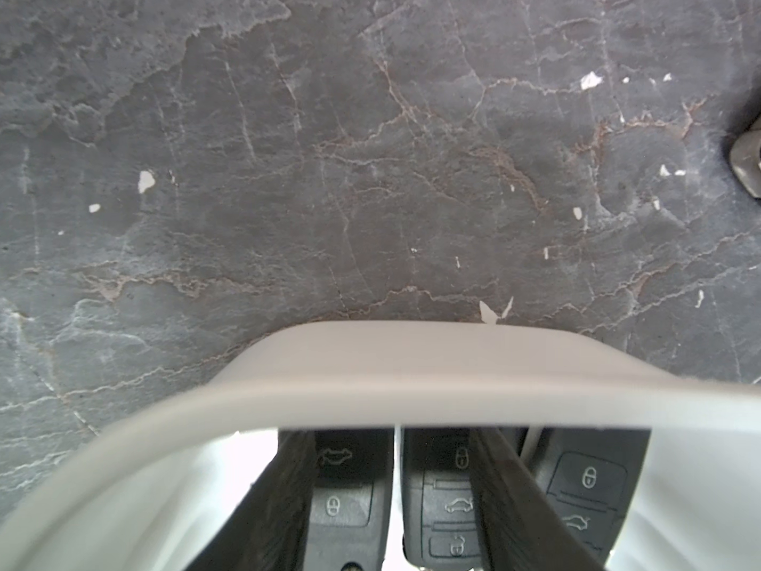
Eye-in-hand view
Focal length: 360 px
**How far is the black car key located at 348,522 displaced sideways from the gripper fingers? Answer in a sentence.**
The lateral offset of the black car key located at 348,522 from the gripper fingertips is 1.1cm left.

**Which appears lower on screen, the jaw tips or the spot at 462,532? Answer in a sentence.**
In the image, the spot at 462,532 appears lower than the jaw tips.

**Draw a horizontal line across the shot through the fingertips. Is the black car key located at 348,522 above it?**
No.

